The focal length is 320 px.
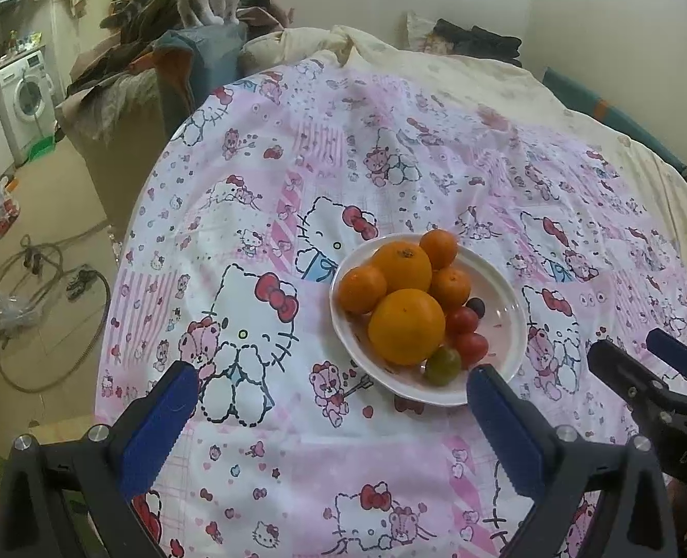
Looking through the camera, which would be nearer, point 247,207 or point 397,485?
point 397,485

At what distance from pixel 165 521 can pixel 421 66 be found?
140.0 centimetres

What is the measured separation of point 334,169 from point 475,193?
0.21 metres

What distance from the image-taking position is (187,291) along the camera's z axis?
26.6 cm

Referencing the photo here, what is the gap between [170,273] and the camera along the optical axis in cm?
29.1

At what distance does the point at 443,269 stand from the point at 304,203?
0.588ft

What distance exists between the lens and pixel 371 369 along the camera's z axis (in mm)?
238

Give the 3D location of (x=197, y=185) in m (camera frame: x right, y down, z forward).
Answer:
(-0.182, -0.117, 0.357)

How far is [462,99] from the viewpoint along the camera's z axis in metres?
0.80

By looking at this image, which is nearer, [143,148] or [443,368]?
[443,368]

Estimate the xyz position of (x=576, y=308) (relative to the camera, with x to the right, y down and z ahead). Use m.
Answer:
(0.297, 0.038, 0.323)

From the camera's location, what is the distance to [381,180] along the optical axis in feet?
1.43

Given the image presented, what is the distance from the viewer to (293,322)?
264mm

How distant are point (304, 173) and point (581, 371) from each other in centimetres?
42.4

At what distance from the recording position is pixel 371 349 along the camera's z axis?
26.7cm

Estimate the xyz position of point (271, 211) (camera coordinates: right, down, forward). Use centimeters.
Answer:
(-8.2, -7.7, 34.9)

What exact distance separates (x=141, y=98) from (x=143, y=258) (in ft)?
1.53

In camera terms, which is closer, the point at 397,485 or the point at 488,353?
the point at 397,485

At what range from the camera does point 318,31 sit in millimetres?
762

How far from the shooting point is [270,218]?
341mm

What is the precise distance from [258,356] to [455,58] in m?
1.43

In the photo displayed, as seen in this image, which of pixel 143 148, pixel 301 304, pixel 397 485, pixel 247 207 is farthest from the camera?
pixel 143 148

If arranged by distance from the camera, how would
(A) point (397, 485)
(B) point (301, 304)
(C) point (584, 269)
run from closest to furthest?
(A) point (397, 485)
(B) point (301, 304)
(C) point (584, 269)
